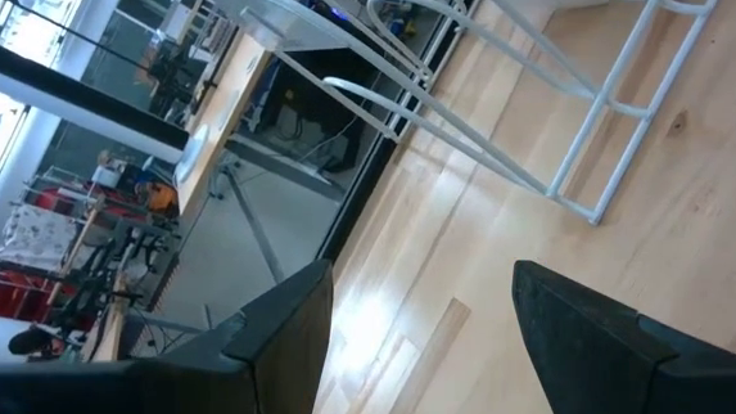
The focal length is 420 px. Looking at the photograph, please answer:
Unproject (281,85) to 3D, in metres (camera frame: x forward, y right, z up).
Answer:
(2.127, -0.434, 0.616)

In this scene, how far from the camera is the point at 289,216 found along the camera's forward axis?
9.024 feet

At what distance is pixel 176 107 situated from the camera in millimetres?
2570

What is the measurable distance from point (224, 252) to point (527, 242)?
353.6cm

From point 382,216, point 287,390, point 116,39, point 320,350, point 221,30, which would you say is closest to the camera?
point 287,390

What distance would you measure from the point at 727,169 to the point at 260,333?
0.25 meters

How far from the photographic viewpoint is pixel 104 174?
14.927 ft

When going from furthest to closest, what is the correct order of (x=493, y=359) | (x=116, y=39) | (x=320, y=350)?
(x=116, y=39), (x=493, y=359), (x=320, y=350)

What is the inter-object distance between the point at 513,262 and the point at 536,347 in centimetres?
21.0

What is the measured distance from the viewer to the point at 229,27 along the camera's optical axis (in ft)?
8.02

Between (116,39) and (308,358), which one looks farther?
(116,39)

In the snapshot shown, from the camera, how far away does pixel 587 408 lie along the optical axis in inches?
2.87

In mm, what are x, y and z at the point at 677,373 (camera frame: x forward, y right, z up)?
(53, 41, -22)

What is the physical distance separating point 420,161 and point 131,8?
3795 mm

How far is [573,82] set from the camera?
0.31 meters

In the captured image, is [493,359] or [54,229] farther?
[54,229]

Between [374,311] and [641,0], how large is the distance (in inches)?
12.94

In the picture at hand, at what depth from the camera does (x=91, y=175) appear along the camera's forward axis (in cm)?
448.1

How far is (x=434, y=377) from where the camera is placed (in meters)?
0.31

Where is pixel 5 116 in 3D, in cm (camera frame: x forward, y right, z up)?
(402.6, -340.2, 85.2)

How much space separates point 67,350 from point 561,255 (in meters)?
3.70

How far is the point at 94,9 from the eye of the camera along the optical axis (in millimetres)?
3400

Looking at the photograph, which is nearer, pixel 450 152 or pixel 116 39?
pixel 450 152
